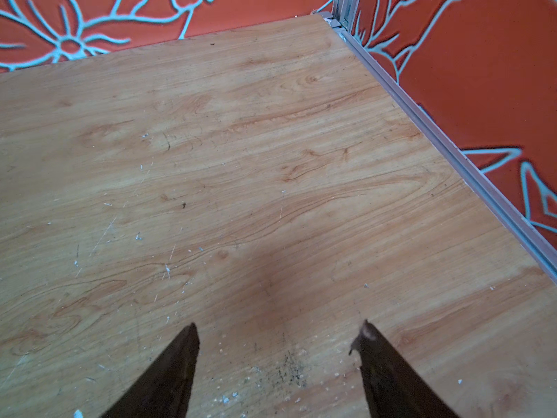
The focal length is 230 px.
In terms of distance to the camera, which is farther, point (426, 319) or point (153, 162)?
point (153, 162)

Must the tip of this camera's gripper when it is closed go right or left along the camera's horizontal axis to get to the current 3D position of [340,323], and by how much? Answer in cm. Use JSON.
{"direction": "right", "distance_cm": 4.9}

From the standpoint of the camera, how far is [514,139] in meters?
0.269

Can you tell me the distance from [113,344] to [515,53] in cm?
45.5

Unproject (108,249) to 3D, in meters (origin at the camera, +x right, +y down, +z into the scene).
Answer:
(-0.150, 0.033, 0.208)

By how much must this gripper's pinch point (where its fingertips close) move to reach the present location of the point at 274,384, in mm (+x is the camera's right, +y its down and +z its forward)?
(-2, 67, 72)

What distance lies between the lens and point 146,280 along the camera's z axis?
197 millimetres

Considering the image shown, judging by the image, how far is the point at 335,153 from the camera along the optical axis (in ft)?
0.860

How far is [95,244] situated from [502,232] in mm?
377

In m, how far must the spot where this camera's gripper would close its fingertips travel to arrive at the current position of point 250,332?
0.097

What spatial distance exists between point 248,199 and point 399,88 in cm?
33.5

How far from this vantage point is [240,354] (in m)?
0.175

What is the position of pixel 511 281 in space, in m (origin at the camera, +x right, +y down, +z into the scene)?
(0.202, 0.058, 0.204)

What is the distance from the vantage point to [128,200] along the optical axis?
0.754ft

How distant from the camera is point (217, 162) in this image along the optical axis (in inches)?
9.93

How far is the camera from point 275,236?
0.217 meters

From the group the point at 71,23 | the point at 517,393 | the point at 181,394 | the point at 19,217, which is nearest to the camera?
the point at 181,394

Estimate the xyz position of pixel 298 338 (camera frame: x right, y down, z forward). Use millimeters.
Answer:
(15, 92, 181)

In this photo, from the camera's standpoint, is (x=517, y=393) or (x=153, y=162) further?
(x=153, y=162)

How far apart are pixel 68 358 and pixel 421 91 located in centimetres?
49.7

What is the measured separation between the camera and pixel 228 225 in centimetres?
22.1

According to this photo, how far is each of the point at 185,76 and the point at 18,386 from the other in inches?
12.85

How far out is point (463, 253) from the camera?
214mm

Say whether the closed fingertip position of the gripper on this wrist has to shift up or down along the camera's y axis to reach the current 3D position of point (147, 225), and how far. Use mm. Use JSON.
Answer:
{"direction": "up", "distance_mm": 34}

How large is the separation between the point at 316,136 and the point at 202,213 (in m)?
0.153

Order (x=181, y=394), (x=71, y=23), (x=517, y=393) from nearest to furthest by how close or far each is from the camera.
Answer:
1. (x=181, y=394)
2. (x=517, y=393)
3. (x=71, y=23)

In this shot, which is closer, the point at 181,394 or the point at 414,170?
the point at 181,394
